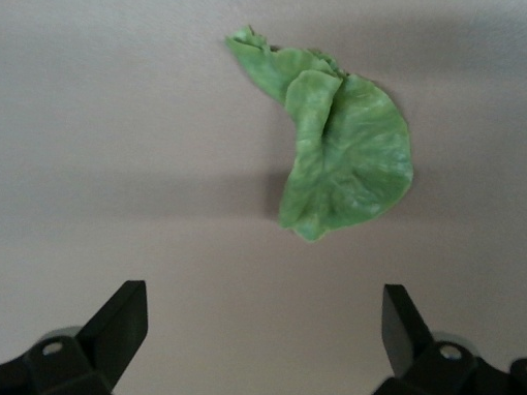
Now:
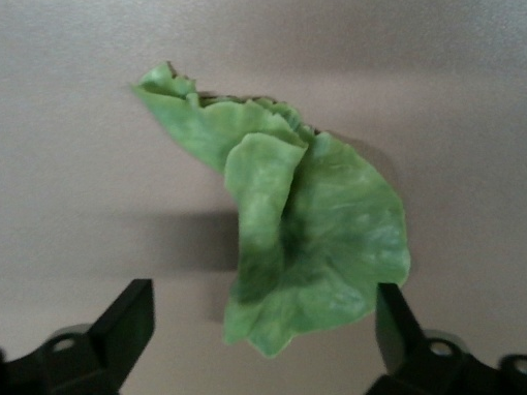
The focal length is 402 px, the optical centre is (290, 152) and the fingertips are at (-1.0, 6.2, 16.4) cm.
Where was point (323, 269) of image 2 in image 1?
[350, 176]
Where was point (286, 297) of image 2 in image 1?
[323, 196]
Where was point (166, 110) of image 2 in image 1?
[248, 56]
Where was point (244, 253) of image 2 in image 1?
[298, 152]
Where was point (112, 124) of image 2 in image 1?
[209, 68]
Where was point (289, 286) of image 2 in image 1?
[326, 188]
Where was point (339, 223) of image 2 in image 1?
[362, 139]
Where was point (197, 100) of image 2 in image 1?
[269, 50]
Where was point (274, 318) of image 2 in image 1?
[314, 212]
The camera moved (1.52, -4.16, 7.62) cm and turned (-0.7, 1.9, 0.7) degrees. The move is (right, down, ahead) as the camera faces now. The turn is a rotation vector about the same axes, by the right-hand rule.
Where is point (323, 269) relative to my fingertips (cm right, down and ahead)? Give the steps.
Same point in image 1: (350, 176)
Lens distortion: small
Without the rotation = (350, 176) rotated by (0.7, -1.9, -0.7) degrees = (337, 170)
Shift in y = 170 - 269 = -99 px
Pixels from centre = 170 - 152 = 18 px
Depth = (focal length * move down - pixels from centre * move ahead) / shift = (402 * (-4.16) - 18 * 7.62) / (-99) = (-1672.32 - 137.16) / (-99) = -1809.48 / (-99) = 18.3 cm
Right of the camera = (x - centre x) * depth / focal length = (323 - 290) * 18.3 / 402 = 1.5 cm
Down from the camera = (y - centre y) * depth / focal length = (269 - 152) * 18.3 / 402 = 5.3 cm
From the fingertips = (right, down, depth) - fingertips = (1.5, 5.3, 18.3) - (-1.0, 6.2, 16.4) = (2.5, -0.9, 1.9) cm
Would closing now pinch that exact spot? no
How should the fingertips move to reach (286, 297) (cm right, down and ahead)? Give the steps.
Same point in image 1: (323, 196)
Lens distortion: small
Without the rotation = (323, 196) rotated by (0.7, -1.9, -0.7) degrees = (310, 191)
Shift in y = 191 - 297 = -106 px
Pixels from centre = 191 - 152 = 39 px
Depth = (focal length * move down - pixels from centre * move ahead) / shift = (402 * (-4.16) - 39 * 7.62) / (-106) = (-1672.32 - 297.18) / (-106) = -1969.5 / (-106) = 18.6 cm
Right of the camera = (x - centre x) * depth / focal length = (286 - 290) * 18.6 / 402 = -0.2 cm
Down from the camera = (y - centre y) * depth / focal length = (297 - 152) * 18.6 / 402 = 6.7 cm
From the fingertips = (right, down, depth) - fingertips = (-0.2, 6.7, 18.6) - (-1.0, 6.2, 16.4) = (0.8, 0.5, 2.2) cm
Would closing now pinch that exact spot? no
